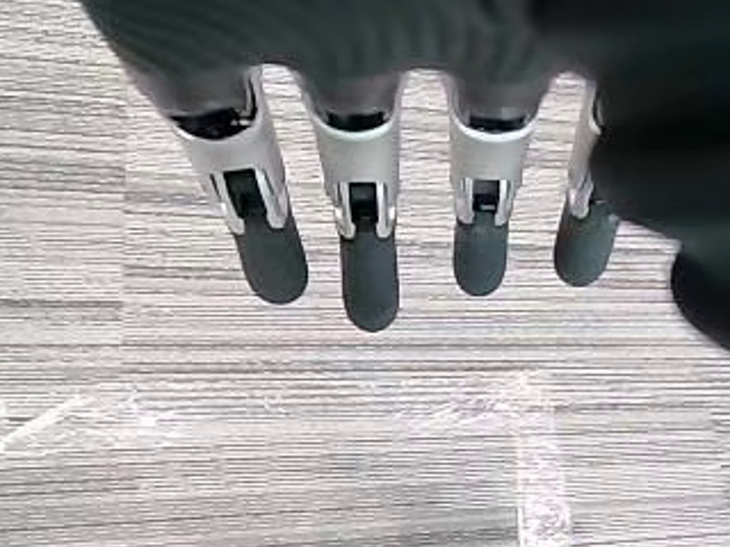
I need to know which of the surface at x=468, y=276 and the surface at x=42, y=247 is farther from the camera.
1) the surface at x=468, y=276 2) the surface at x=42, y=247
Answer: 2
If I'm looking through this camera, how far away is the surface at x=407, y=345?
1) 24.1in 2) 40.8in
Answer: 1
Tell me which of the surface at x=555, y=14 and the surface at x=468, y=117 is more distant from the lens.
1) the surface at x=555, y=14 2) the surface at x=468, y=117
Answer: 2
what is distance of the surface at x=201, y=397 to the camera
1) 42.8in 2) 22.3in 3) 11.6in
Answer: 2
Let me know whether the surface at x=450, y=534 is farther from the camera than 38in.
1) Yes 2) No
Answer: 2
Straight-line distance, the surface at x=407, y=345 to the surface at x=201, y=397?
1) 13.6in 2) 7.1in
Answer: 2
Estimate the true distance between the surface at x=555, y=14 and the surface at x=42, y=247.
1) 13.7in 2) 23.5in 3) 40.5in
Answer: 2
